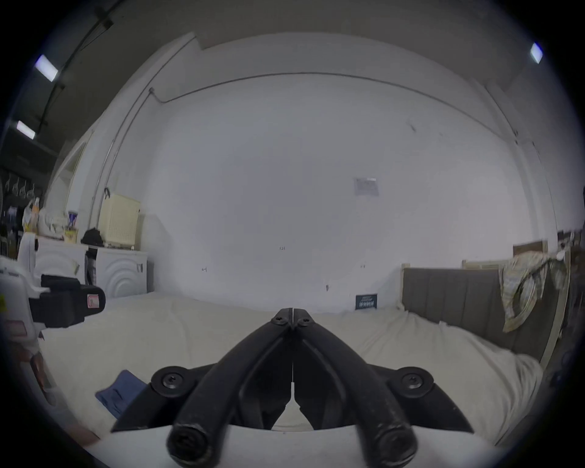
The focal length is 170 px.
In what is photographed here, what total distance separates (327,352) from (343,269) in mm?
1242

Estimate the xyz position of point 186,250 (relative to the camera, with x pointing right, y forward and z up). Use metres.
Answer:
(-0.925, 1.327, -0.144)

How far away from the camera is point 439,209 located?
49.38 inches

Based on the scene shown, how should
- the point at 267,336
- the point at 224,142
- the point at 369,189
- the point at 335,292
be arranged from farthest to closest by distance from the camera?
the point at 224,142, the point at 369,189, the point at 335,292, the point at 267,336

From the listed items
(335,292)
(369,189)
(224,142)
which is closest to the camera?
(335,292)

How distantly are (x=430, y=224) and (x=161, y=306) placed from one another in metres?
2.183

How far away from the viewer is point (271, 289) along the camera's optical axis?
123.4 centimetres

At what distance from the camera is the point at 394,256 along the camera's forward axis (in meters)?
1.221

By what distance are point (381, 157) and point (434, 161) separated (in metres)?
0.709

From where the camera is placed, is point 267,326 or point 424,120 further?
point 424,120

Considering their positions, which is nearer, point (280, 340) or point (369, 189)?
point (280, 340)

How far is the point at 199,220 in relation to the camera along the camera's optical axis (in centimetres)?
136.4

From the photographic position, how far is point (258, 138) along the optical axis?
4.785 ft

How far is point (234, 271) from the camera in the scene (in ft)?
4.182

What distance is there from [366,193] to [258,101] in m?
1.560

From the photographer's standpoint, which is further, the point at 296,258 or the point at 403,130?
the point at 403,130

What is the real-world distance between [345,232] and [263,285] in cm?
73.9

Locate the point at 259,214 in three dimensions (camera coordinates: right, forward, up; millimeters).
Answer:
(-256, 1335, 152)

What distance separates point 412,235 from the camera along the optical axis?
1236 mm

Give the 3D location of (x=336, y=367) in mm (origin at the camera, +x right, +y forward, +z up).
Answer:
(17, 52, -51)

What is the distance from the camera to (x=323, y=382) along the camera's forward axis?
0.186 ft

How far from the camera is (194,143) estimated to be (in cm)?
151.2

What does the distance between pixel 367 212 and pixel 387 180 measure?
374 millimetres
